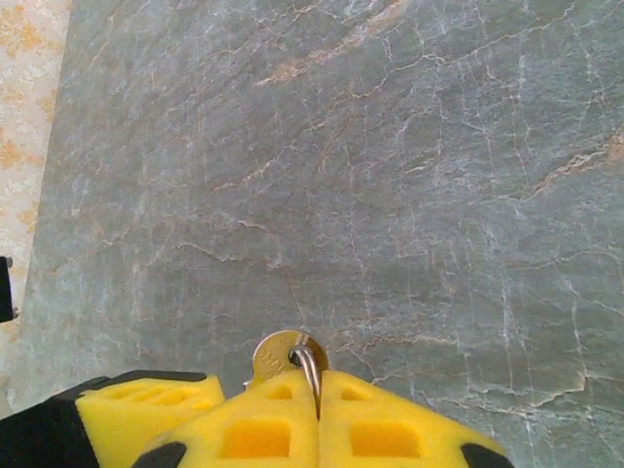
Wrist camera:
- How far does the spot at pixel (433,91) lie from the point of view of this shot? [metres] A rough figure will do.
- 0.18 metres or so.
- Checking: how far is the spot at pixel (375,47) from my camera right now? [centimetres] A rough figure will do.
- 20 centimetres, roughly.
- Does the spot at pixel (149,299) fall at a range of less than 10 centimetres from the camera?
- No.
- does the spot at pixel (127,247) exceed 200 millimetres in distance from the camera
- Yes.
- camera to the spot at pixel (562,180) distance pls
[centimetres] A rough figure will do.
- I'd say 14 centimetres.
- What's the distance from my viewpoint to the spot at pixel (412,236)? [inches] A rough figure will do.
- Looks like 7 inches.
